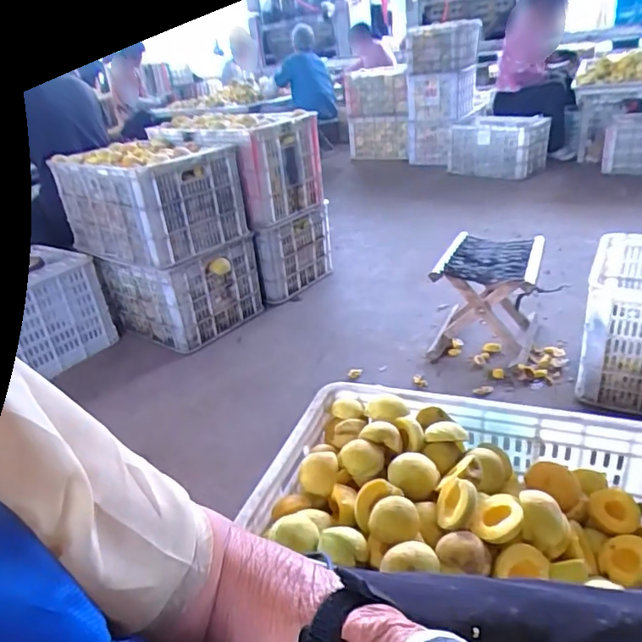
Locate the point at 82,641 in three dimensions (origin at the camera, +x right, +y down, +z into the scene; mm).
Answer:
(-95, 128, 212)

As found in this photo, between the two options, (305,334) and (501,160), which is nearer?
(305,334)

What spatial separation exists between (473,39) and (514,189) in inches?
28.80

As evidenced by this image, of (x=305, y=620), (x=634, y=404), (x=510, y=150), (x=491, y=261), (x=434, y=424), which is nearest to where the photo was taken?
(x=305, y=620)

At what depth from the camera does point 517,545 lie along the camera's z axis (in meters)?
0.615

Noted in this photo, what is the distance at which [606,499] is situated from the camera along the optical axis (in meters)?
0.726

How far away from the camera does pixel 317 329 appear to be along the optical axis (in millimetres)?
1557

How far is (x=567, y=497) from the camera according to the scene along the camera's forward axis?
74.8cm

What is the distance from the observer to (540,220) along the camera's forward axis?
7.574 feet

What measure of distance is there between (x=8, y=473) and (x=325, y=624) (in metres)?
0.168

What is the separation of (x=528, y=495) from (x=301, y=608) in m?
0.461

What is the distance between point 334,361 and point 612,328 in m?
0.654

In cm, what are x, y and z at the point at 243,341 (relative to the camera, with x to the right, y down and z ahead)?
(-22.6, 6.0, 155.2)

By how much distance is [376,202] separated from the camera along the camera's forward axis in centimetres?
271.8

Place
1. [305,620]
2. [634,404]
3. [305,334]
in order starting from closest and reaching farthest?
[305,620]
[634,404]
[305,334]

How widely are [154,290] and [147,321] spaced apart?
143 millimetres

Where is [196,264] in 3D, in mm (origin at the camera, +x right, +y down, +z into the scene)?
(-340, -154, 1458)

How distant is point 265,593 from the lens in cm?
29.7

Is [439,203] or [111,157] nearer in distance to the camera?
[111,157]

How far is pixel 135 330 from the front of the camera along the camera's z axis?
163.9cm

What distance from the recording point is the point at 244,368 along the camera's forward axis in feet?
4.759

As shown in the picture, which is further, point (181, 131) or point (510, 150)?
point (510, 150)

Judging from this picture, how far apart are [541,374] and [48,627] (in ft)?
4.264
